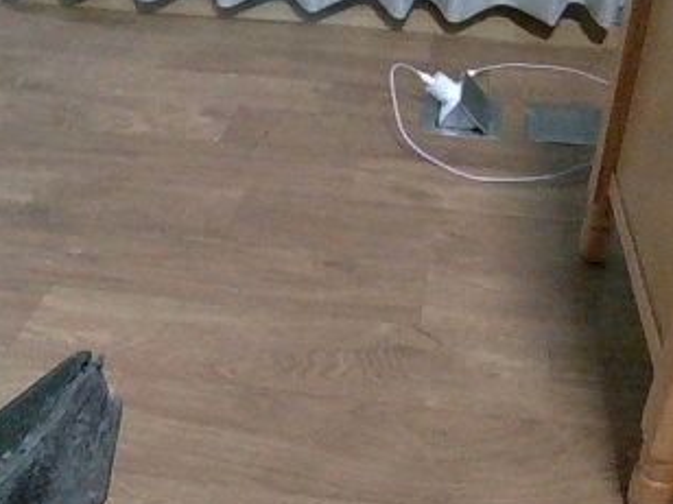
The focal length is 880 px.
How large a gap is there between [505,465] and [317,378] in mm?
204

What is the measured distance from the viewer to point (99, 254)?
3.391 ft

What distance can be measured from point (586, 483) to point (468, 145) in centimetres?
60.1

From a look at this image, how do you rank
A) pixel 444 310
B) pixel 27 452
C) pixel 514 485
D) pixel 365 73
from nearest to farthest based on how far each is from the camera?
pixel 27 452 < pixel 514 485 < pixel 444 310 < pixel 365 73

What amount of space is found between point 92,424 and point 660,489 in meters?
0.69

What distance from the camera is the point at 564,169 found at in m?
1.20

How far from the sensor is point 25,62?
1.46 m

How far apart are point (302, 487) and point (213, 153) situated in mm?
585

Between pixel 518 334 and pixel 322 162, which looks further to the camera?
pixel 322 162

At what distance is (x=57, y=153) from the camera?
1.21 metres

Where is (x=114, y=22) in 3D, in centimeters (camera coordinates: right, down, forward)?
(-40.2, -41.9, 158.7)

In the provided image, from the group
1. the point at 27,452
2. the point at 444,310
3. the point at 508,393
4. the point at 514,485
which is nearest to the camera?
the point at 27,452

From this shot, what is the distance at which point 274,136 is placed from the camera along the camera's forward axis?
126.0 centimetres

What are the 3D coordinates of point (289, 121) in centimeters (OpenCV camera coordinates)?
(-6.9, -19.6, 129.7)

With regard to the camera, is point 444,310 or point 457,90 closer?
point 444,310

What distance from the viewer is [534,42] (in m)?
1.55

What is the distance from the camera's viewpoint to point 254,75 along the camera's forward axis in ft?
4.66

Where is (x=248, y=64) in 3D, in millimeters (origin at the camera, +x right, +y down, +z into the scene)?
(-147, -316, 1459)

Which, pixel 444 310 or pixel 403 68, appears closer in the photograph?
pixel 444 310

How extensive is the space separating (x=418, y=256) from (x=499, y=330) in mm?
150

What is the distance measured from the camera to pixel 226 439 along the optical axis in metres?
0.81

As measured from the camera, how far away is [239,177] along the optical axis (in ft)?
3.83

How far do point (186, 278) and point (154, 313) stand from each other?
66 mm
